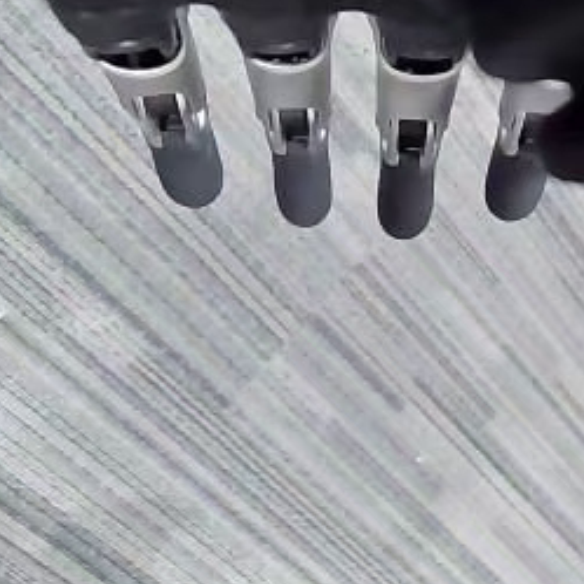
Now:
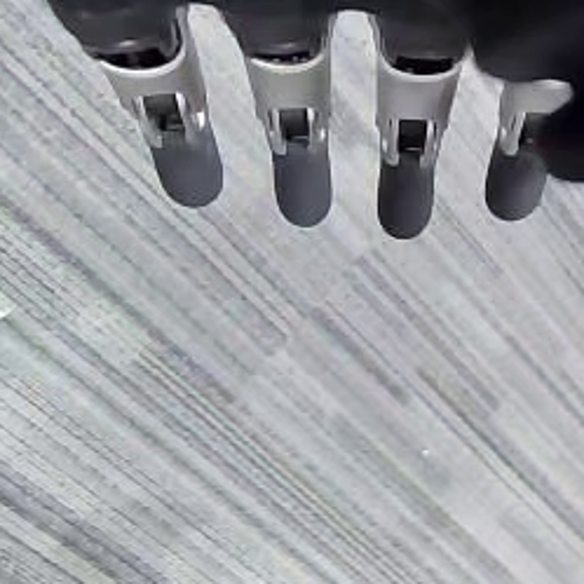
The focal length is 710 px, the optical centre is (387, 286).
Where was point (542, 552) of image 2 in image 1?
[534, 561]
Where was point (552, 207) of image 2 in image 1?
[550, 217]
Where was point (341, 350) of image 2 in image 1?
[337, 357]
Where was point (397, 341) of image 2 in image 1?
[393, 348]
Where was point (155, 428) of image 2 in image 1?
[150, 431]
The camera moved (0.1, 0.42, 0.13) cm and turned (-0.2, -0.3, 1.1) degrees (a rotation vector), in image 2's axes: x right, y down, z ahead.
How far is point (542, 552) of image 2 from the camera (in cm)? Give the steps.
Match in image 1: (534, 561)
Lens distortion: small
Corrected for the turn = (534, 561) rotated by (0.2, 0.3, -1.1) degrees = (543, 556)
Disparity in y = 556 − 552 = 4 px, too small to triangulate
Estimated depth ≈ 80.8 cm
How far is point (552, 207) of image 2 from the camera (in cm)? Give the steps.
Match in image 1: (550, 217)
Lens distortion: small
Corrected for the turn = (550, 217) rotated by (0.2, 0.3, -1.1) degrees = (553, 211)
Disparity in y = 211 − 207 = 4 px, too small to triangulate
Estimated depth ≈ 80.4 cm
